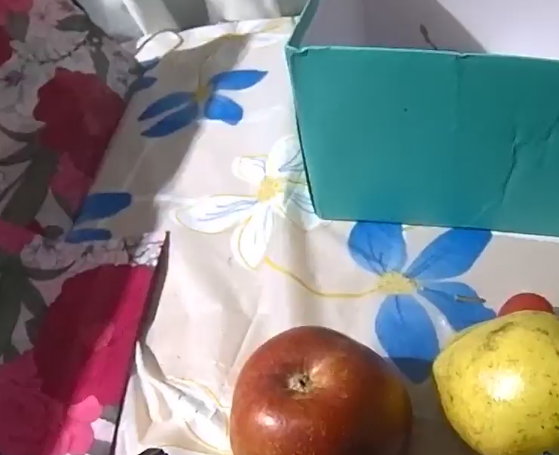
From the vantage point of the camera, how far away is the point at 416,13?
422 millimetres

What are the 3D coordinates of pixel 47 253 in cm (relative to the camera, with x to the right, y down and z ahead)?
(-15.1, 1.3, 34.5)

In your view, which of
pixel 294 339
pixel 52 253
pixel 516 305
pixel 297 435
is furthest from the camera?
pixel 52 253

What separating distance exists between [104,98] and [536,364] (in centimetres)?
37.4

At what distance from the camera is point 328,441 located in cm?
17.7

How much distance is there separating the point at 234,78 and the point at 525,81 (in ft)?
0.918

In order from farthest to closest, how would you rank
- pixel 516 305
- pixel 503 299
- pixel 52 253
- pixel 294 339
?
pixel 52 253, pixel 503 299, pixel 516 305, pixel 294 339

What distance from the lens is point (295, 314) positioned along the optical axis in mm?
277

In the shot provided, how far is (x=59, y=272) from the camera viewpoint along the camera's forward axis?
337 mm

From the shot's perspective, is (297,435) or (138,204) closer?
(297,435)

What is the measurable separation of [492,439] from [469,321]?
85mm

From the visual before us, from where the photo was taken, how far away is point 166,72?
493 mm

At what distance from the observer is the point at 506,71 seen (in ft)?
0.736

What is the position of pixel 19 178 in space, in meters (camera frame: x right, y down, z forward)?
(-0.175, -0.038, 0.351)

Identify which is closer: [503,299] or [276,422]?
[276,422]

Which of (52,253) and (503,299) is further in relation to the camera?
(52,253)

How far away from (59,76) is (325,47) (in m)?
0.240

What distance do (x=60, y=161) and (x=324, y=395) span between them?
27.4cm

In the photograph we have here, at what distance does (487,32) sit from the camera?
16.34 inches

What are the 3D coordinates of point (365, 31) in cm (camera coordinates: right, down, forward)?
(6.5, -16.2, 43.9)

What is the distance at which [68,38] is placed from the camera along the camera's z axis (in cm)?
41.6

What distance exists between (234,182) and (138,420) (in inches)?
6.59

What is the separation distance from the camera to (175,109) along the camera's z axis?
441 millimetres
